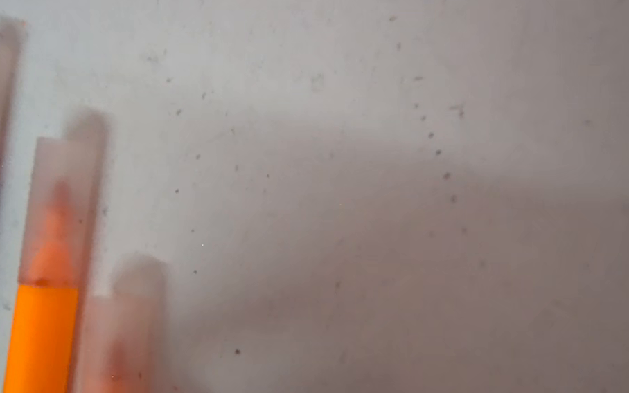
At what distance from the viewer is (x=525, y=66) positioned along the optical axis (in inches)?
4.23

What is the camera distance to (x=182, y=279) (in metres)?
0.11

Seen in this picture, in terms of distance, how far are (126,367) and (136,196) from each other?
40mm

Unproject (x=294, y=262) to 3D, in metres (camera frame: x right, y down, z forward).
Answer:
(-0.006, 0.015, 0.110)

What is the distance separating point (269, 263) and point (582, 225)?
0.07m

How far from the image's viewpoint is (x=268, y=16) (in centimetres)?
11.6

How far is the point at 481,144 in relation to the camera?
0.350 ft

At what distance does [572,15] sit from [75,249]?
0.408 ft

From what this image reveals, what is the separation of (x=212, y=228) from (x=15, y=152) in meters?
0.07

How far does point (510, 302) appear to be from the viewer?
0.338 feet

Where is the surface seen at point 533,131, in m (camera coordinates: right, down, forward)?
(0.044, -0.012, 0.106)

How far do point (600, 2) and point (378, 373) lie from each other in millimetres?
86

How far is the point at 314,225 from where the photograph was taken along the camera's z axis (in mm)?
110

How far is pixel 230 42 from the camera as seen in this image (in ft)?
0.38

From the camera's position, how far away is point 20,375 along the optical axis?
10.4 cm

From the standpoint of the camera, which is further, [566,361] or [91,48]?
[91,48]

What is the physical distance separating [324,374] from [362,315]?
1.5 centimetres

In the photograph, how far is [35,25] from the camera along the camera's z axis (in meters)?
0.13

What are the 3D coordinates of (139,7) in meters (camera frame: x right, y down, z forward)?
(-0.049, -0.048, 0.122)

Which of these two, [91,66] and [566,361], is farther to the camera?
[91,66]
